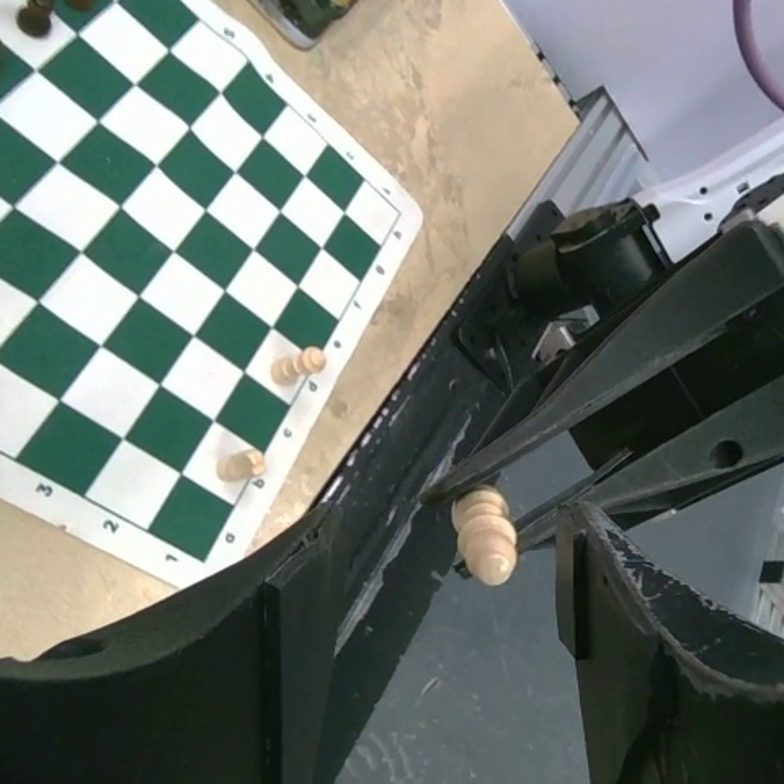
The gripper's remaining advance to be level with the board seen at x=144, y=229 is 26.9 cm.
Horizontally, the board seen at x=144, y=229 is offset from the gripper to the left.
